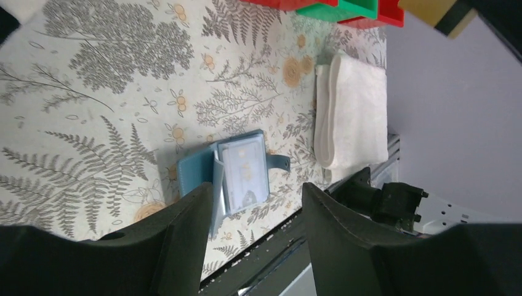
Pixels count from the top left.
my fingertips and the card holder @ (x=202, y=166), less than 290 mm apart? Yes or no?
yes
